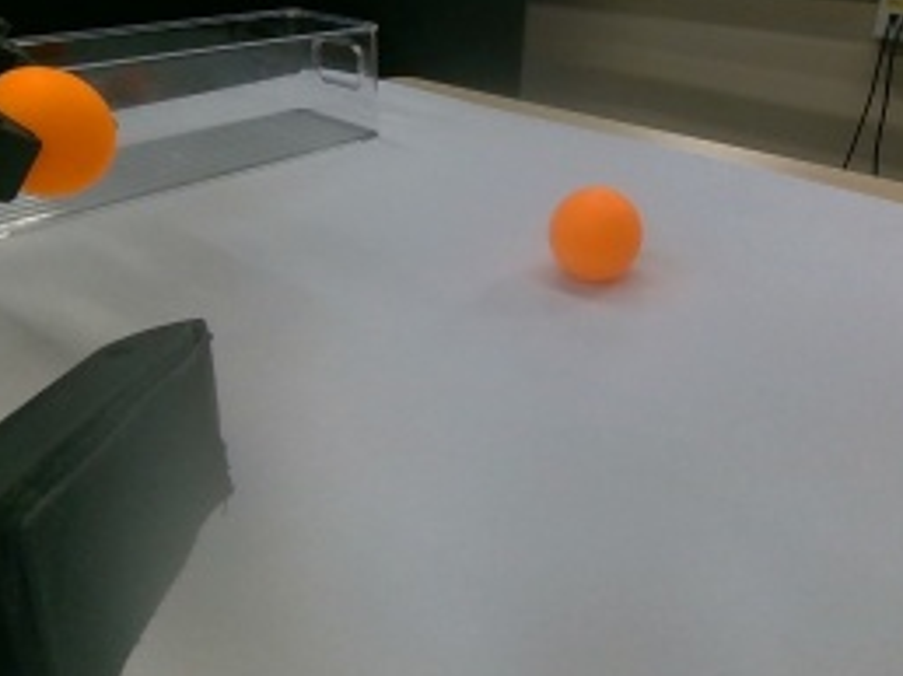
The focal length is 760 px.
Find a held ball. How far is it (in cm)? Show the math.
Pixel: (50, 127)
Opposite edges: (31, 68), (82, 187)
Span in the image = √((82 - 31)² + (187 - 68)²) = 129 px
True span ≈ 3.7 cm
Distance from the camera = focal length × true span / span in the image = 760 × 3.7 / 129 = 21.8 cm
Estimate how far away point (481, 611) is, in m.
0.180
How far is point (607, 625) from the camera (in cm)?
17.7
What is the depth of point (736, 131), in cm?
161.2
